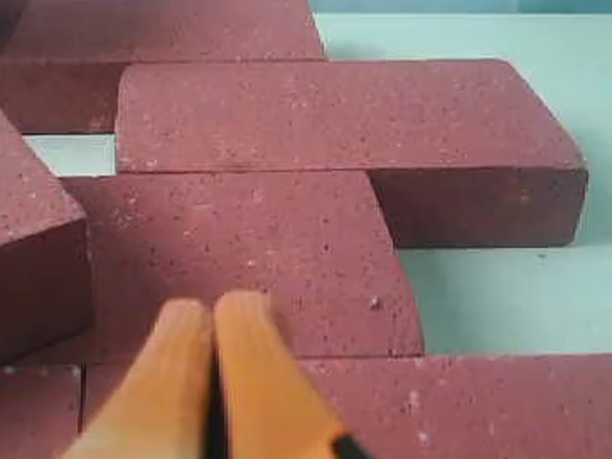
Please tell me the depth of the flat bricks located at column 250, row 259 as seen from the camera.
I'd estimate 34.6 centimeters.

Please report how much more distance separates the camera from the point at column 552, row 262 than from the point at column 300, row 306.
Close to 11.4 centimeters.

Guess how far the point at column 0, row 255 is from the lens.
Its depth is about 26.3 centimeters.

